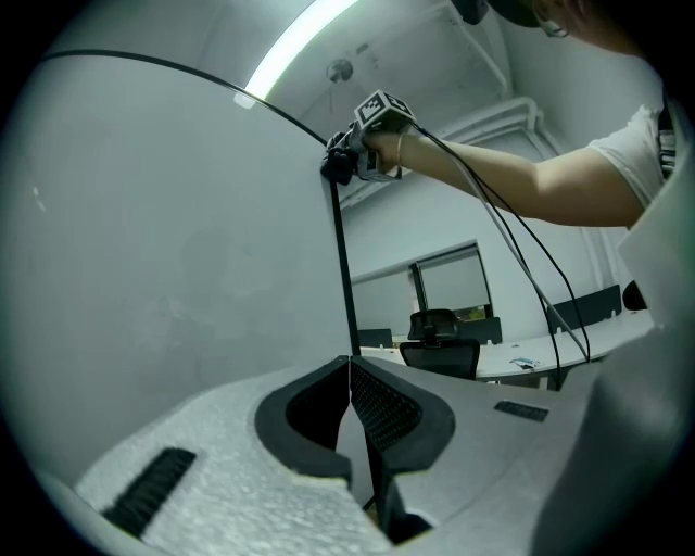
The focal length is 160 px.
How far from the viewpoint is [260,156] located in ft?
0.681

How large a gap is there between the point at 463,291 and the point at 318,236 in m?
1.857

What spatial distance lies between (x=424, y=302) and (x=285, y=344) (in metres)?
1.954

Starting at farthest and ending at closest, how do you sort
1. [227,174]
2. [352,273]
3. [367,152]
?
[352,273] > [367,152] > [227,174]

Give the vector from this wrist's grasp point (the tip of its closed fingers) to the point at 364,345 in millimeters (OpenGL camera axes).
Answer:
(207, -862, -1992)

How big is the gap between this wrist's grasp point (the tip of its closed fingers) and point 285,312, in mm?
122

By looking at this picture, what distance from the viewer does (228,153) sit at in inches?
6.60

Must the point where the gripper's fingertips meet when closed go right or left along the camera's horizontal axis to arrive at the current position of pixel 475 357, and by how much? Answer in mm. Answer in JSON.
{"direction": "right", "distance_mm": 743}

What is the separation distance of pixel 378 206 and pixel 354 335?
2.204 m

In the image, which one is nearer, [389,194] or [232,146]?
[232,146]

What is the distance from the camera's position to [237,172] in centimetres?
17.6

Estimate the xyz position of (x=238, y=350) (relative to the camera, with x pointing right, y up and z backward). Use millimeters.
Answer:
(-115, -76, -144)

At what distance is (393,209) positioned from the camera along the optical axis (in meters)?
2.010

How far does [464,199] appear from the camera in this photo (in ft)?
4.811

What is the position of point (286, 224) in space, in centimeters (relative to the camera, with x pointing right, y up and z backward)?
(-9.1, 7.9, -22.5)

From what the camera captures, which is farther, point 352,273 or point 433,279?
point 352,273

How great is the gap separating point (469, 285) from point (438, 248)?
1.751ft

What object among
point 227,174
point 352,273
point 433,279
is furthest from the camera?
point 352,273

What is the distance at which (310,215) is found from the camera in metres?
0.268

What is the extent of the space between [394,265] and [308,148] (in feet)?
6.026

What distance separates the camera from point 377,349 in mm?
1940

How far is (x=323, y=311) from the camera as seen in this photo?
9.55 inches

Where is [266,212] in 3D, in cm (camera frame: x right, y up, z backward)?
(-11.3, 9.1, -20.3)

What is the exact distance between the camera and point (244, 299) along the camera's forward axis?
16.2 cm

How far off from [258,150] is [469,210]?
196.4cm

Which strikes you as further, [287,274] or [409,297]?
[409,297]

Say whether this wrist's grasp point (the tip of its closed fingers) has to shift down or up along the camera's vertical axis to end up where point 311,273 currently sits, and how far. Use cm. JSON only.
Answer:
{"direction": "up", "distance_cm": 6.1}
